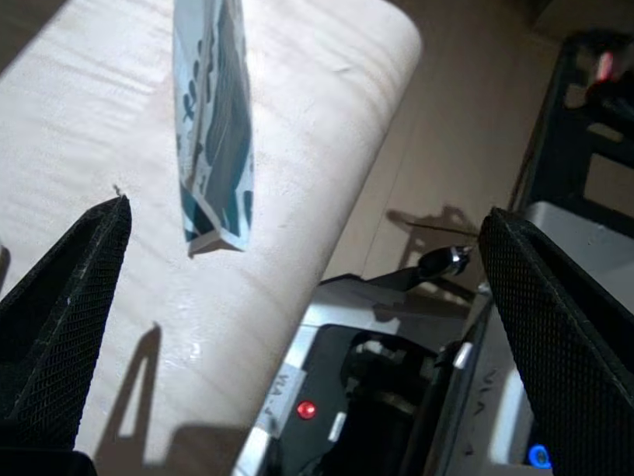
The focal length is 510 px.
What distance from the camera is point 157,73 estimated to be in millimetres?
283

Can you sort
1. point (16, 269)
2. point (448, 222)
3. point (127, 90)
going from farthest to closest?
point (448, 222) > point (127, 90) > point (16, 269)

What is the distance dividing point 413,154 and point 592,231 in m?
0.809

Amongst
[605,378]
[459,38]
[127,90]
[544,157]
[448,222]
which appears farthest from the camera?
[459,38]

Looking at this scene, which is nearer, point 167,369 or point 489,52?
point 167,369

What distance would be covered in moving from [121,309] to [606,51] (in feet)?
1.596

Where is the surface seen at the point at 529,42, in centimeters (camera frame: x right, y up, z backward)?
(56.5, 52.4, -141.3)

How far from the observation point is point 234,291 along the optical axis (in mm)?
250

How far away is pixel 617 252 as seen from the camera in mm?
418

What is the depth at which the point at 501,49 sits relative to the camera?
137.8cm

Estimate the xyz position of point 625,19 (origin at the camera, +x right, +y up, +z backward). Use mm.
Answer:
(744, 530, -1299)

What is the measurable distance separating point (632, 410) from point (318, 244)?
20.7 centimetres

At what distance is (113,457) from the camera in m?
0.212

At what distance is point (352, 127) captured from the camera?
304 mm

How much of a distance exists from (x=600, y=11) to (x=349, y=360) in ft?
3.655

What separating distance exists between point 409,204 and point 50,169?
0.977 meters

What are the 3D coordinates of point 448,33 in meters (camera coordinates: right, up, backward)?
(0.338, 0.529, -1.348)

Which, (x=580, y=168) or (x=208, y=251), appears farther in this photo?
(x=580, y=168)

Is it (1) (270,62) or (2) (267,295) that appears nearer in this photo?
(2) (267,295)

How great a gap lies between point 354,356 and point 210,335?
0.564 m

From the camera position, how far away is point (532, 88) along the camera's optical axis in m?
1.364

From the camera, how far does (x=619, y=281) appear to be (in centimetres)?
26.9

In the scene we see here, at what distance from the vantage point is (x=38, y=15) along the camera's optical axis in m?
0.280
